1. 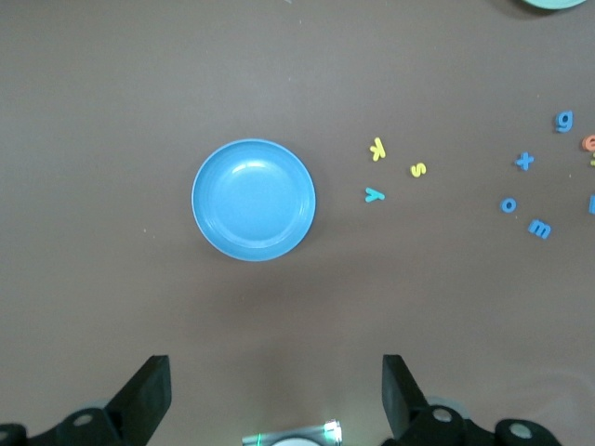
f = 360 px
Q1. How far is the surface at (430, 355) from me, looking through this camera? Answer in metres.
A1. 0.683 m

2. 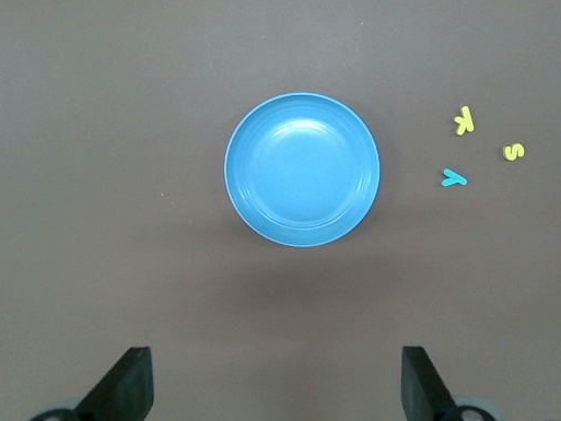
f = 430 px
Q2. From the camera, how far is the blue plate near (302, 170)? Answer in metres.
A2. 0.556 m

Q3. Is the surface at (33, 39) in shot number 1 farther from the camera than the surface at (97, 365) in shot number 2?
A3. no

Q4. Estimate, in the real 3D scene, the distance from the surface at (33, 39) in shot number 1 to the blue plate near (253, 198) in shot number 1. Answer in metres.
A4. 0.402 m

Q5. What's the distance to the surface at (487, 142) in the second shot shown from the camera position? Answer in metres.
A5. 0.536 m

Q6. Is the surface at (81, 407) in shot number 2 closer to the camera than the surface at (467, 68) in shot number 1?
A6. yes

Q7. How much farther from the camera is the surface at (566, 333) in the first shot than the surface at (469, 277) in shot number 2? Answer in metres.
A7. 0.114 m

